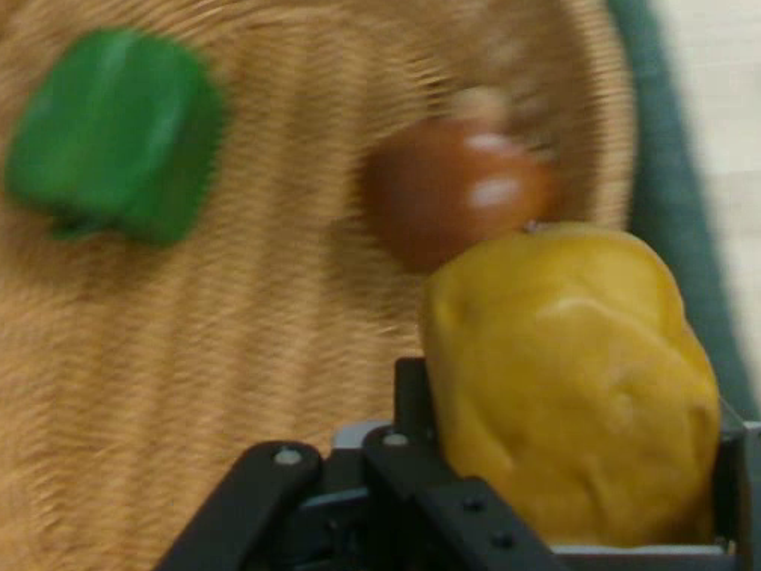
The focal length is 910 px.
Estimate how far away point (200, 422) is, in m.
0.383
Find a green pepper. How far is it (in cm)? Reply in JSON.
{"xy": [117, 138], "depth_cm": 33.9}
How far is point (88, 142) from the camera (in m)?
0.339
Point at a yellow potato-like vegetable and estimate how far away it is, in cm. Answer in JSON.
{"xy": [569, 375], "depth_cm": 13.4}
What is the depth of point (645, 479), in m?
0.132
